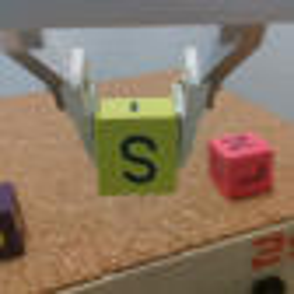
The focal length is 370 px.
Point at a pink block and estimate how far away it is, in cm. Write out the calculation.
Position in the image: (239, 166)
Edge pixels: (238, 134), (244, 193)
Span in pixels = sqrt((244 - 238)**2 + (193 - 134)**2) = 59 px
True span ~ 4.3 cm
Distance from the camera = focal length * true span / span in pixels = 370 * 4.3 / 59 = 27.0 cm
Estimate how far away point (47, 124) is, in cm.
42.9
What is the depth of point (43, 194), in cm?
29.4
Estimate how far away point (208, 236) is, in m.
0.233
